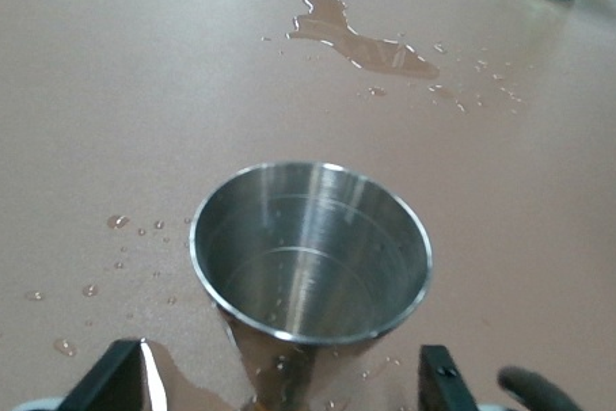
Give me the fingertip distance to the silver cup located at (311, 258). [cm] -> 5.2 cm
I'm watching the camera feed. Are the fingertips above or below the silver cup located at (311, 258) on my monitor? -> below
